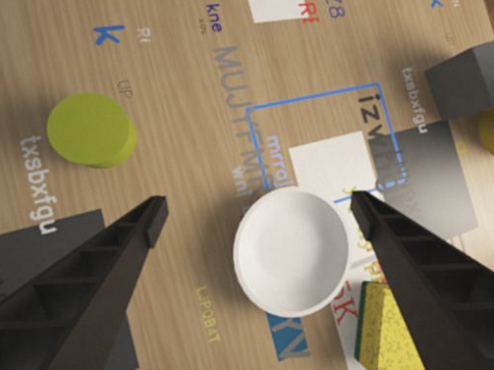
From fingertips to point (165, 247), what's the distance in millimeters? Tell me briefly.
I estimate 116 millimetres.
Would the hand remain short of the block located at (478, 79) following a 170 millimetres forward move along its axis?
No.
What's the image-vertical offset of the block located at (478, 79) from the gripper's line in the wrist camera in millimeters? Tell me briefly.
Shift 15 millimetres up to line up.
Tell me how much farther the gripper must advance to line up with the cylinder located at (91, 131). Give it in millimeters. Tell me briefly.
Approx. 70 millimetres.
